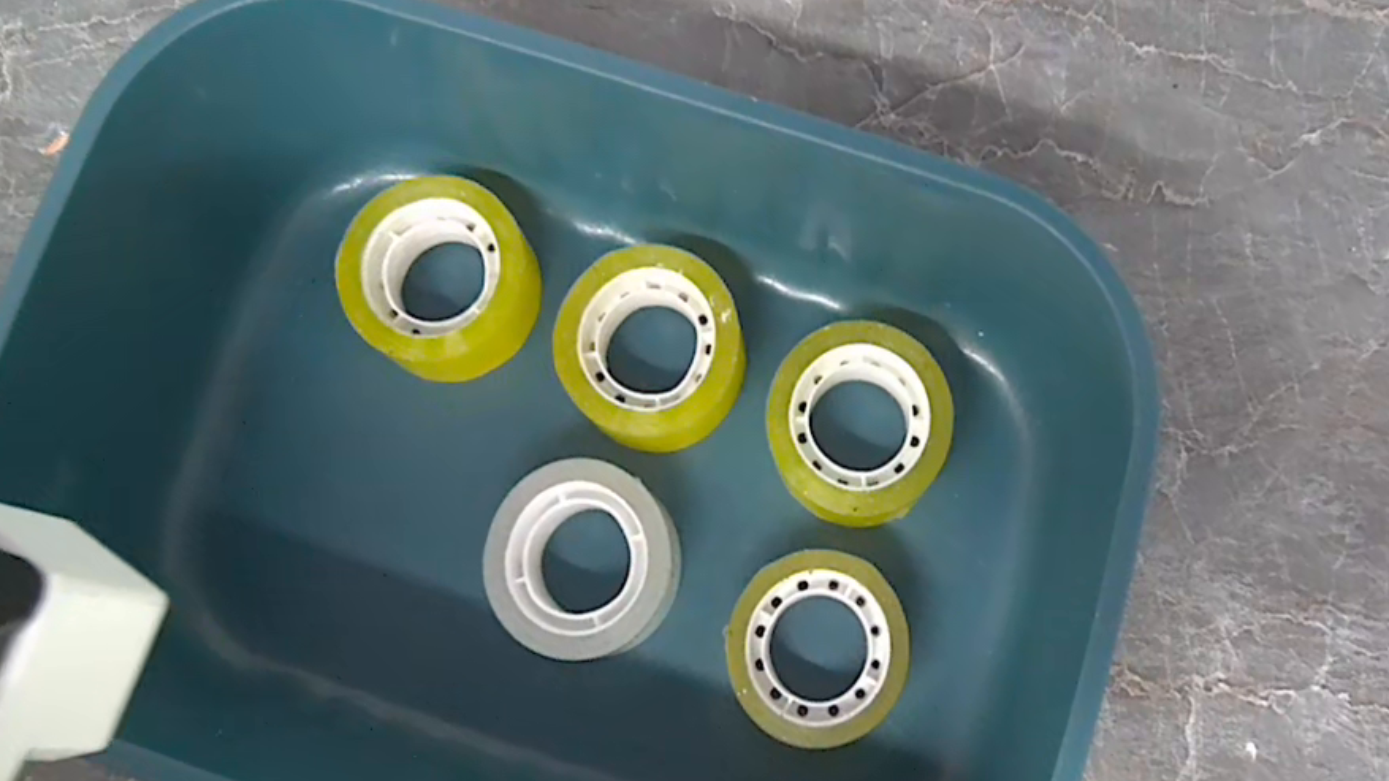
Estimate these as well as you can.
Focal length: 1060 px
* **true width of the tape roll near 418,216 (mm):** 53
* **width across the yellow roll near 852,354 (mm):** 47
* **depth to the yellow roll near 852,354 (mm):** 279
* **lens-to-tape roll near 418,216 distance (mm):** 285
